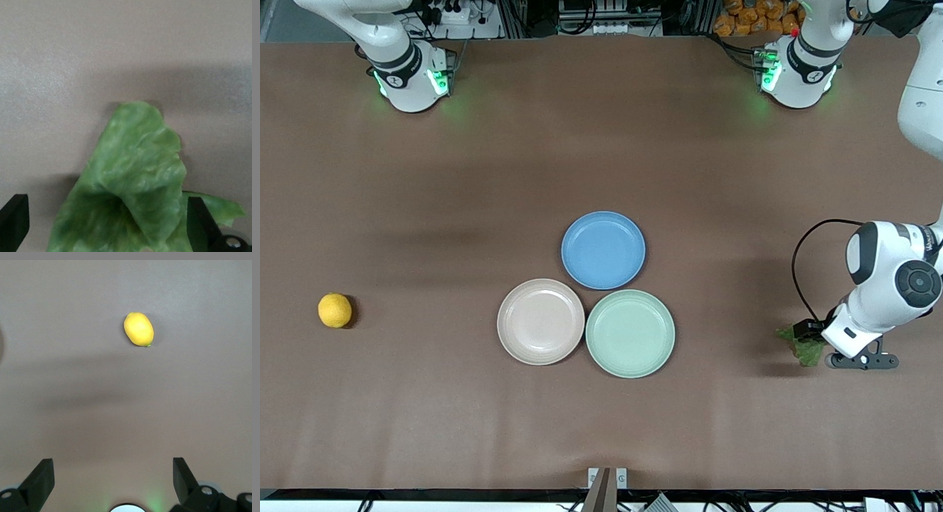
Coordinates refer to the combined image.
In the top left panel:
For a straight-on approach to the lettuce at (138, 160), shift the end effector 2 cm to the right and 3 cm up.
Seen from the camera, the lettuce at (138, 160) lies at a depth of 17 cm.
